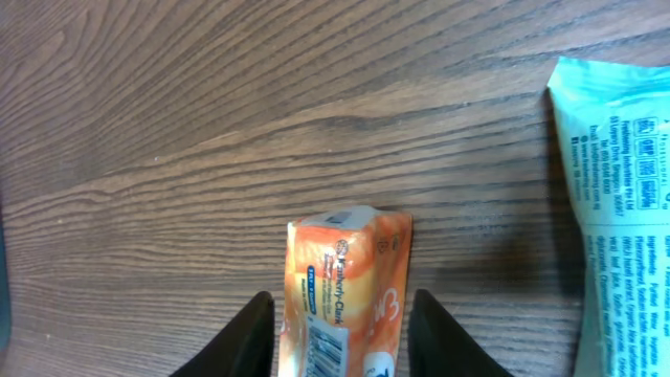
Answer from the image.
The distance from the camera to pixel (x=402, y=105) comes out to 5.3 inches.
Compared with pixel (x=545, y=202), pixel (x=134, y=217) is farther from the lens by 4.3 inches.
Measured in 3D, the distance from pixel (x=545, y=202) to pixel (x=134, y=217) is 9.0 inches.
Looking through the camera, pixel (x=563, y=47) is about 4.3 inches away.
The direct distance between pixel (x=510, y=196) and pixel (x=563, y=47) works out to 2.0 inches.
The depth at pixel (x=510, y=196) is 4.6 inches.
In this image, the depth of pixel (x=568, y=292) is roughly 4.3 inches.
In camera coordinates, pixel (x=562, y=60) has a depth of 4.3 inches.
